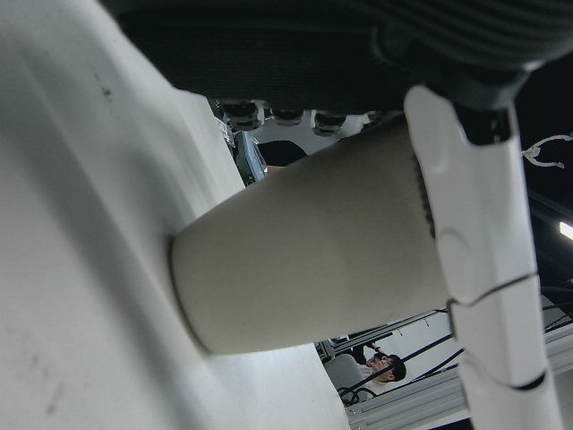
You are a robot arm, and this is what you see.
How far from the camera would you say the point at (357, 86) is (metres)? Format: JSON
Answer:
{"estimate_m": 0.085}
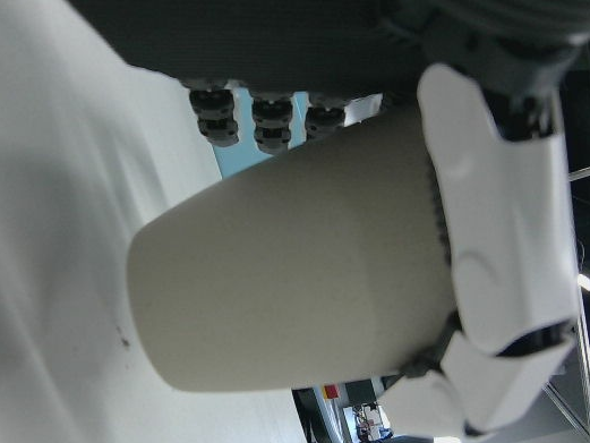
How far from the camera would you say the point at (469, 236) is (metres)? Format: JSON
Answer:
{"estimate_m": 0.082}
